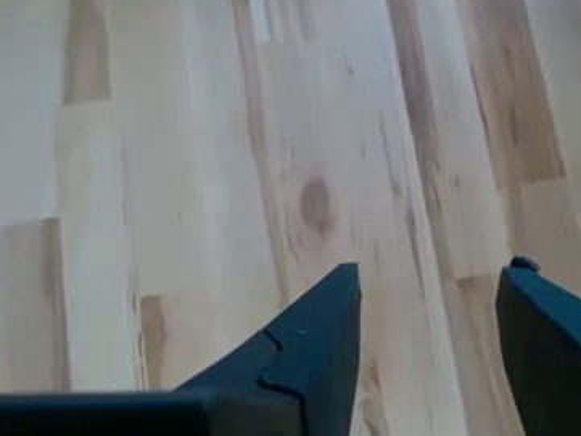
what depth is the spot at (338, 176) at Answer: I'd say 31.9 cm.
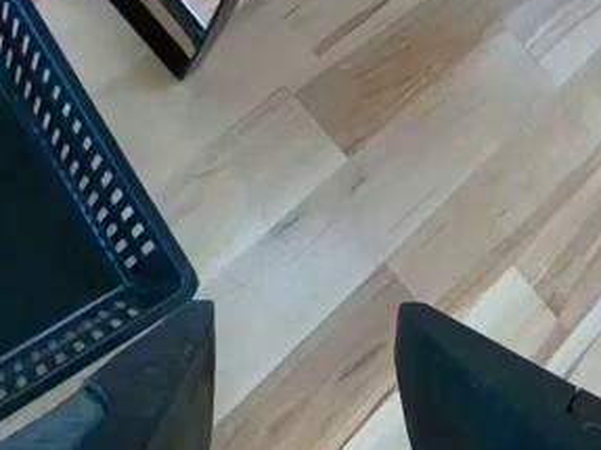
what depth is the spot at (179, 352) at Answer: I'd say 8.3 cm.
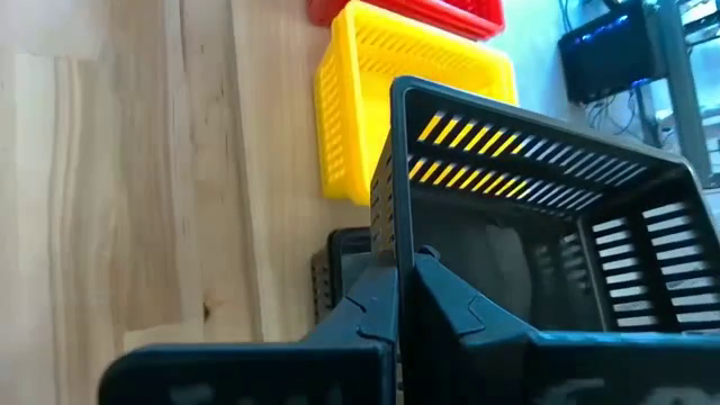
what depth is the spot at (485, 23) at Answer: I'd say 29.5 cm.
